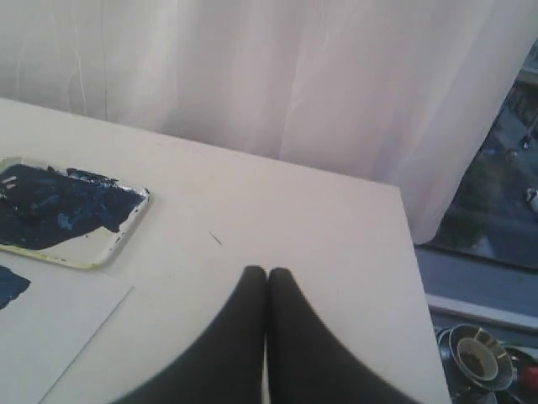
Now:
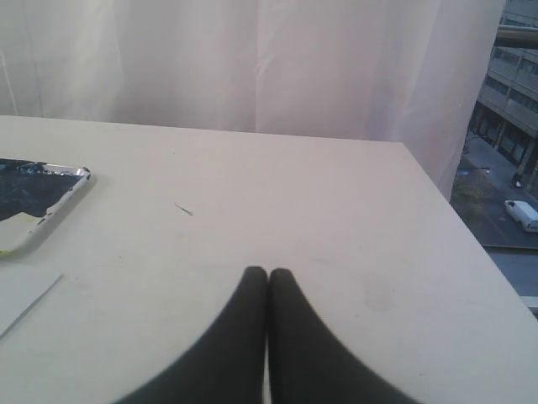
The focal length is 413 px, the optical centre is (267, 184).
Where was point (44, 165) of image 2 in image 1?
[116, 182]
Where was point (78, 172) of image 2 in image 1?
[141, 193]
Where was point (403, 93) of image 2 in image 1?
[409, 145]
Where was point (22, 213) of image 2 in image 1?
[102, 227]
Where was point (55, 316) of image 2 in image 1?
[129, 320]
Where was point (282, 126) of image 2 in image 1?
[303, 154]
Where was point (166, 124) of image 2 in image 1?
[207, 139]
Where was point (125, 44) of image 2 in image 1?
[182, 74]
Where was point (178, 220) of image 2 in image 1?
[212, 247]
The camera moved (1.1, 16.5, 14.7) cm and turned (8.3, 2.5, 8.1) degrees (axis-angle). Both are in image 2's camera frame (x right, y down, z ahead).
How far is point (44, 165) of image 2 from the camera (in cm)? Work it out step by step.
In image 1: (116, 182)
Lens distortion: small
Without the rotation = (116, 182) rotated by (-8.3, -2.5, -8.1) degrees = (99, 266)
Parallax in y = 266 - 165 = 101 px
Pixels from centre = 266 - 184 = 82 px
Depth = (focal length * move down - pixels from centre * move ahead) / parallax = (413 * 16.5 - 82 * 14.7) / 101 = (6814.5 - 1205.4) / 101 = 5609.1 / 101 = 55.5 cm
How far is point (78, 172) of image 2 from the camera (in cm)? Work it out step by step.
In image 1: (141, 193)
Lens distortion: small
Without the rotation = (141, 193) rotated by (-8.3, -2.5, -8.1) degrees = (126, 274)
Parallax in y = 274 - 172 = 102 px
Pixels from centre = 274 - 184 = 90 px
Depth = (focal length * move down - pixels from centre * move ahead) / parallax = (413 * 16.5 - 90 * 14.7) / 102 = (6814.5 - 1323) / 102 = 5491.5 / 102 = 53.8 cm
